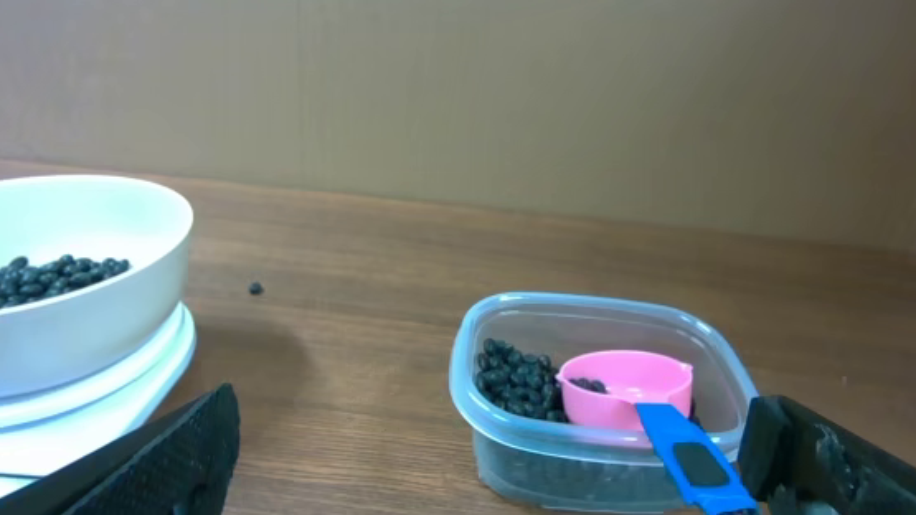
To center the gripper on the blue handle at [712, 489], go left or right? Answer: right
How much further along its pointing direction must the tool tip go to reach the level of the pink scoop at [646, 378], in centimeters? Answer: 18.8 cm
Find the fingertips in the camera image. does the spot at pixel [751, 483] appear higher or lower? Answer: lower
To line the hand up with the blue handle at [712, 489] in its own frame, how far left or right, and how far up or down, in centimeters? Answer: right: 7.8 cm / down: 9.8 cm
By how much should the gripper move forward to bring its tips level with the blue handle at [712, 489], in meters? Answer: 0.066 m
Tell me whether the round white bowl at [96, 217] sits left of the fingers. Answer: yes
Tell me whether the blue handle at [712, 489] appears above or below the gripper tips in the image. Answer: below
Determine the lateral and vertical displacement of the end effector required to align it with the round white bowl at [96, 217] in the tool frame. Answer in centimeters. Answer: left: 27.8 cm / down: 7.6 cm
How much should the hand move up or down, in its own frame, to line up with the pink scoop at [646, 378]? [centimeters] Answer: down: 15.2 cm
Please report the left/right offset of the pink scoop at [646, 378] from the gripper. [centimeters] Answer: right: 8.9 cm
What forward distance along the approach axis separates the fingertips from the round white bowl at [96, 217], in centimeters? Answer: 25.8 cm
